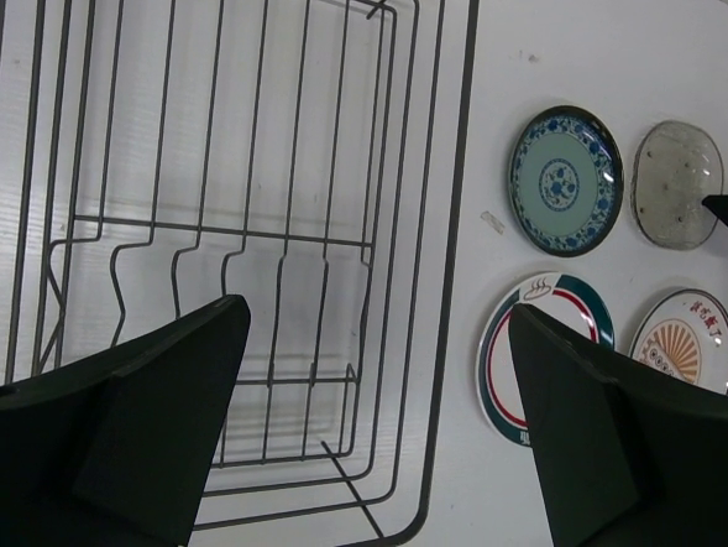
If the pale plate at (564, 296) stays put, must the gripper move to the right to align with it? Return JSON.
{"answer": true}
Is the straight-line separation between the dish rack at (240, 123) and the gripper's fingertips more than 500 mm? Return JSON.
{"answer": false}
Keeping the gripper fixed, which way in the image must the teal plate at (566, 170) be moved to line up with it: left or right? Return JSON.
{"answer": "left"}
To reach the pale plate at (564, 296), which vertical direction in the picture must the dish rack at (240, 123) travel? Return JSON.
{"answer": "down"}
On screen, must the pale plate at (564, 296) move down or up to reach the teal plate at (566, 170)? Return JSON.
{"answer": "up"}
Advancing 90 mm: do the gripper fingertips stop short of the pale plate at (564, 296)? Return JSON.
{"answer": true}
